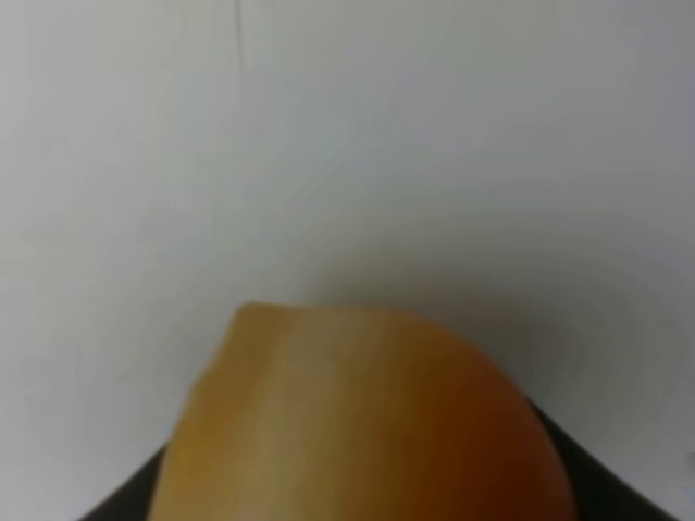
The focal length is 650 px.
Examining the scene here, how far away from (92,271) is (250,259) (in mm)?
31

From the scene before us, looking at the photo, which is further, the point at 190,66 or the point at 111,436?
the point at 111,436

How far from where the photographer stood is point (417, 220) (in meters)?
0.133

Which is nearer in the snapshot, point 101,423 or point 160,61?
point 160,61

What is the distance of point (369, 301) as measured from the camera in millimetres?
137

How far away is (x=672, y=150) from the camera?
0.132 metres

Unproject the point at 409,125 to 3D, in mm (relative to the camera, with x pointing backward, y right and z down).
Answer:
(-127, 12, -26)

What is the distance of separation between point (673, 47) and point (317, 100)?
69mm

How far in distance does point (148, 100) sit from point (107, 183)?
0.059 ft

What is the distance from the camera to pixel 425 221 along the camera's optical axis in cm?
13.3

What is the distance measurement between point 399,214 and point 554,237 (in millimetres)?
33

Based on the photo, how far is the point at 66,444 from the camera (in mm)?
143

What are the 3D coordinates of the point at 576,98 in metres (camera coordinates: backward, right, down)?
(-0.128, 0.044, -0.031)

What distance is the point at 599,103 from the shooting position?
129 mm

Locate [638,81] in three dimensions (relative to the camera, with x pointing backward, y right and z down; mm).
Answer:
(-128, 56, -35)

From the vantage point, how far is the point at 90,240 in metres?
0.130

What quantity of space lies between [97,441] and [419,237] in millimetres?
82

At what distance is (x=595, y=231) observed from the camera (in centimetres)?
13.6

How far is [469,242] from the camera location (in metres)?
0.135
